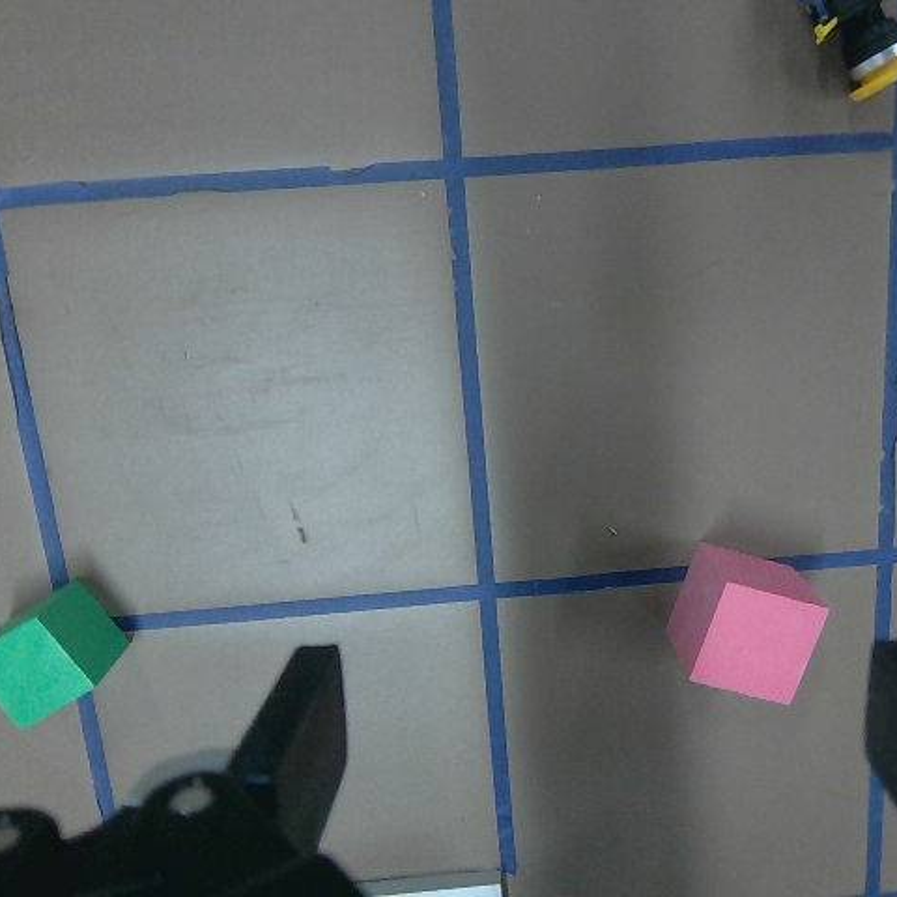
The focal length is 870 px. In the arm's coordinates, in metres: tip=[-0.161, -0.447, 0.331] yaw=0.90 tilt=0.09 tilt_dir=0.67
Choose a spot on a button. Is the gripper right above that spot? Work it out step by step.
Button: pixel (864, 49)
Going straight down, the gripper lands at: (525, 382)
Gap right in the picture ≈ 0.169 m
Gap up in the picture ≈ 0.166 m
Picture right, in the arm's axes = (cos(yaw), sin(yaw)) = (cos(0.90), sin(0.90)) = (0.622, 0.783)
Picture up, in the arm's axes = (-sin(yaw), cos(yaw)) = (-0.783, 0.622)
Move = gap right × picture right + gap up × picture up = 0.169 × (0.622, 0.783) + 0.166 × (-0.783, 0.622) = (-0.025, 0.236) m
New position = tip + move = (-0.161, -0.447) + (-0.025, 0.236) = (-0.186, -0.211) m
Distance to move = √((-0.025)² + 0.236²) = 0.237 m
Lined up (within 0.02 m)? 0.237 ≥ 0.02, so no
